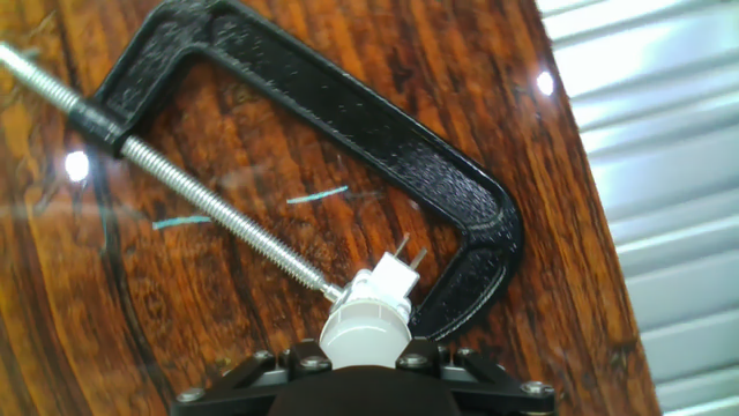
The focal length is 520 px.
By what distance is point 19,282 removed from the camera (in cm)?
36.8

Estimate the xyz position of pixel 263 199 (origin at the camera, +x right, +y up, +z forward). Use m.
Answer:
(-0.076, 0.003, 0.362)

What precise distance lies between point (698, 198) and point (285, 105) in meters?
0.284

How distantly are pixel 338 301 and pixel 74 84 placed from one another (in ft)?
0.774

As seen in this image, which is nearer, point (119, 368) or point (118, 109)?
point (118, 109)

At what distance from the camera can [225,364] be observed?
367mm

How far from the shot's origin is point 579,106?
0.353m

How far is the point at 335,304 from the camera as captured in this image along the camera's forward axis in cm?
33.6

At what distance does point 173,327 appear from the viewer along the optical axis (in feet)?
1.204

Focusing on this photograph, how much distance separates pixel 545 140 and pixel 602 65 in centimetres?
6.2

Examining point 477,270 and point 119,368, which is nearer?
point 477,270

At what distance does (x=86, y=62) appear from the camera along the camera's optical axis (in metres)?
0.361

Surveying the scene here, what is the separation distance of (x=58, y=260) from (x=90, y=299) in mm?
36

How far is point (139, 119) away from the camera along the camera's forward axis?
0.342m

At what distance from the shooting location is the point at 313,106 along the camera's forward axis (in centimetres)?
34.7

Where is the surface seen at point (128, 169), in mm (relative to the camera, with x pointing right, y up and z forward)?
(-169, 23, 363)

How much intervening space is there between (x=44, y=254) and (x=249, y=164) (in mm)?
159

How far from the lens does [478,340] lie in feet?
1.182

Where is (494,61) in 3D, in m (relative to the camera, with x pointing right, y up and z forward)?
(0.082, 0.095, 0.353)

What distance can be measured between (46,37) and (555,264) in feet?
1.259
